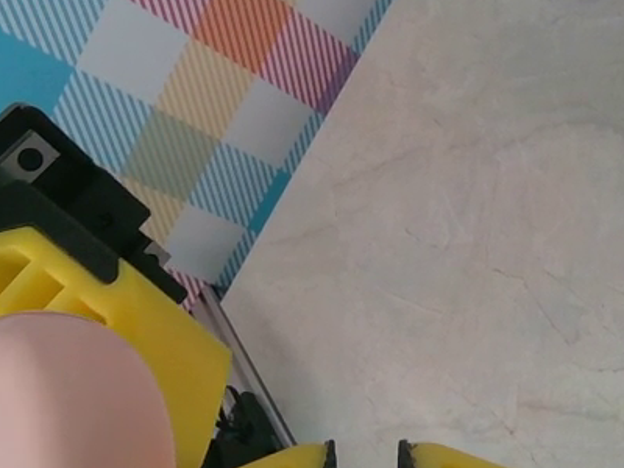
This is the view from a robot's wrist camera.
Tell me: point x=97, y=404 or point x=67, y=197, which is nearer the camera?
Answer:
point x=97, y=404
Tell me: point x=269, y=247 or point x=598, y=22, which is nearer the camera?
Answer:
point x=598, y=22
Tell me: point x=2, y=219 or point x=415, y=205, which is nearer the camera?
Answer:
point x=2, y=219
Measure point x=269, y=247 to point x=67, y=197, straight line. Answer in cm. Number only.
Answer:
54.7
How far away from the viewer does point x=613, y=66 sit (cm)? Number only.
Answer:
41.2
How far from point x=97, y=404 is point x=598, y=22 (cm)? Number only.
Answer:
46.7
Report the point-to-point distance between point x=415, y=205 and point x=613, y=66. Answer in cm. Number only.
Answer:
19.1
